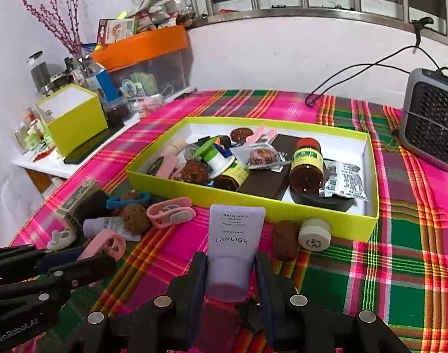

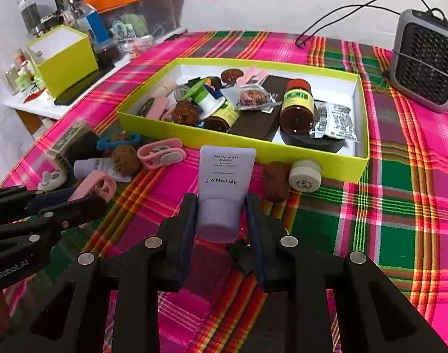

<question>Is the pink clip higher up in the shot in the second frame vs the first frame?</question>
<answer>Yes</answer>
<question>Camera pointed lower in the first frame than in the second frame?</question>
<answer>No</answer>
